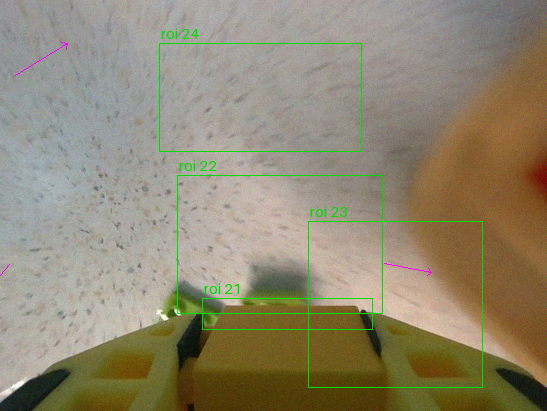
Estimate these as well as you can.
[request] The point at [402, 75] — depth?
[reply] The camera is 184 millimetres from the point at [402, 75].
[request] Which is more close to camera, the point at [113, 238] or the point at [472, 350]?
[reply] The point at [472, 350] is in front.
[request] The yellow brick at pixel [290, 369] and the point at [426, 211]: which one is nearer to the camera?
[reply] The yellow brick at pixel [290, 369] is nearer the lens.
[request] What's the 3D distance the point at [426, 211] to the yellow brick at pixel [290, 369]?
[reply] My estimate is 141 millimetres.
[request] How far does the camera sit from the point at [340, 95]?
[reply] 187 millimetres, roughly.
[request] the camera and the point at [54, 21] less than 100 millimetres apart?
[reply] no
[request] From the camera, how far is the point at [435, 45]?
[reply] It's roughly 182 millimetres from the lens.
